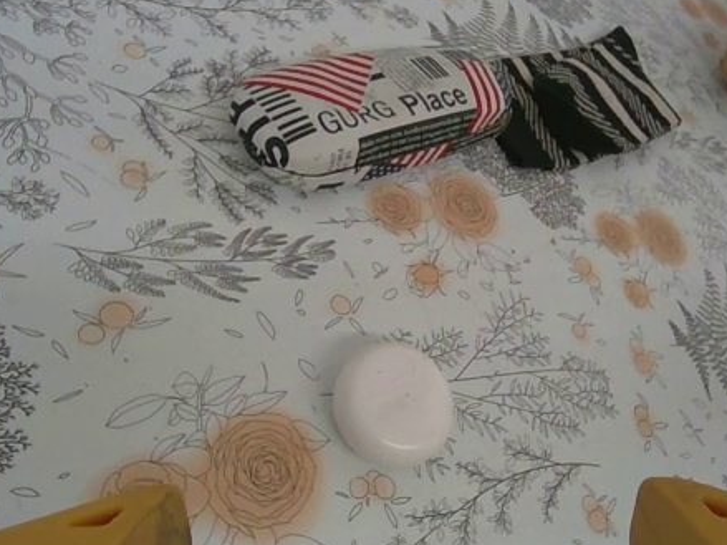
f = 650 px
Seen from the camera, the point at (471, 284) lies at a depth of 32 cm.
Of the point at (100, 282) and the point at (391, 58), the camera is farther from the point at (391, 58).
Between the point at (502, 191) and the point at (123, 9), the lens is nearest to the point at (123, 9).
